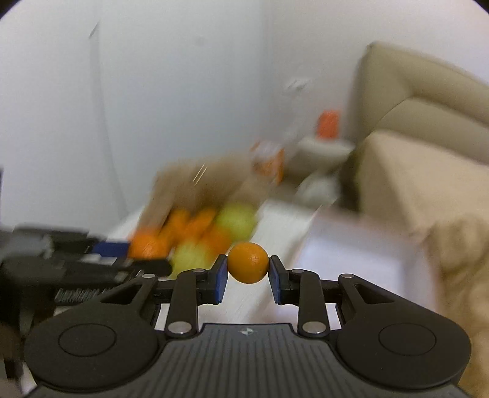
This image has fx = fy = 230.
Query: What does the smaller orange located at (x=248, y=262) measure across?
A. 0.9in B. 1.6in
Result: A. 0.9in
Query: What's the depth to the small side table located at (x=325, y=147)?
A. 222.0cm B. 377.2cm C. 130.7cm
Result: C. 130.7cm
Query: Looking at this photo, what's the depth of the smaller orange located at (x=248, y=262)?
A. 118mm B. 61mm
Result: A. 118mm
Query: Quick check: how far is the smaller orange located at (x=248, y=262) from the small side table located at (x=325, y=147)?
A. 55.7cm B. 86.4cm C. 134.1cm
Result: C. 134.1cm
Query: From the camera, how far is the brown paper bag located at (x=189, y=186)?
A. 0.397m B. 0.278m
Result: A. 0.397m
